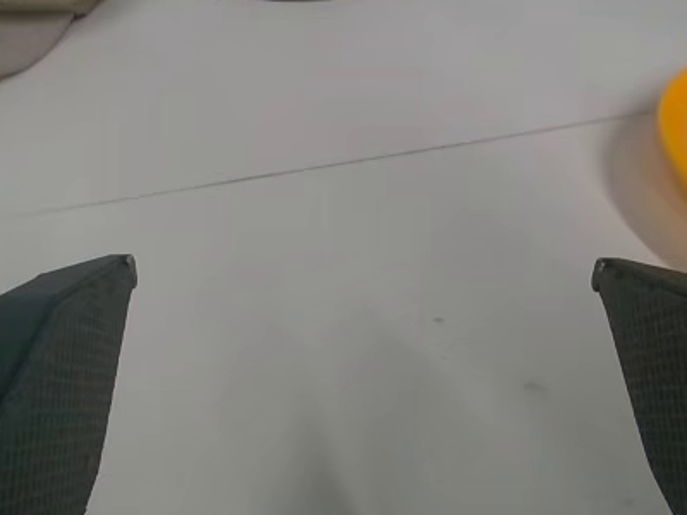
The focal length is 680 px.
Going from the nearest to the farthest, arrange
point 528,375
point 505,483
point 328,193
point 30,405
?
point 30,405
point 505,483
point 528,375
point 328,193

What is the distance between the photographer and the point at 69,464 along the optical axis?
7.4cm

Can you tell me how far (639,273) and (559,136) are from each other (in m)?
0.205

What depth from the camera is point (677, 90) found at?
27.8 cm

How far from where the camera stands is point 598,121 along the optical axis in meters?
0.295

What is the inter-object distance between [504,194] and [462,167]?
23mm

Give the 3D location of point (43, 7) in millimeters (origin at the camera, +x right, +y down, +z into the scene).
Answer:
(-169, -142, 369)

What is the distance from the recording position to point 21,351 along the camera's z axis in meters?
0.067

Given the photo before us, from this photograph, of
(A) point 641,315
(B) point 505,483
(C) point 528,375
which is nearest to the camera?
(A) point 641,315

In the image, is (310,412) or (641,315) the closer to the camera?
(641,315)

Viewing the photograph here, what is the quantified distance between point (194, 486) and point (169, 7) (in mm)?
333

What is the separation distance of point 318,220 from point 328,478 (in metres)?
0.102

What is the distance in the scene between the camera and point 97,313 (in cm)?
8.5

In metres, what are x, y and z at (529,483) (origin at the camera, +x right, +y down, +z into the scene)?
(0.042, 0.050, 0.157)

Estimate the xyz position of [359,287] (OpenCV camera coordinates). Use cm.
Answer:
(0.5, 0.9, 21.5)

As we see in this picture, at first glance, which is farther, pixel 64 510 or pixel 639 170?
pixel 639 170

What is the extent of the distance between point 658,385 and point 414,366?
0.340ft

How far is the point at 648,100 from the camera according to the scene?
1.009 feet

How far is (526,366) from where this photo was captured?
0.617 ft

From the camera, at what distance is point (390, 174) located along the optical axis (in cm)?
26.4

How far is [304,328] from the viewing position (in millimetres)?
202

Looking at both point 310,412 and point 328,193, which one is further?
point 328,193
